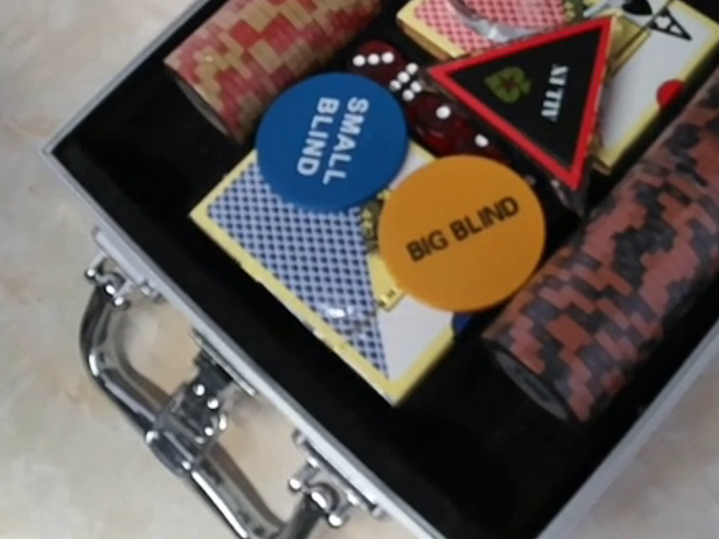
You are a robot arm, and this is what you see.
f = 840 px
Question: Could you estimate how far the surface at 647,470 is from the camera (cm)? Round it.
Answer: 24

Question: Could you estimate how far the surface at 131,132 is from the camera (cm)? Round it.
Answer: 28

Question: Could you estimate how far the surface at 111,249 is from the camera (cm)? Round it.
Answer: 26

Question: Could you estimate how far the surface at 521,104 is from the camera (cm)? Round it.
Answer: 25

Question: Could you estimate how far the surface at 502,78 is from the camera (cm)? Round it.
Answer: 25

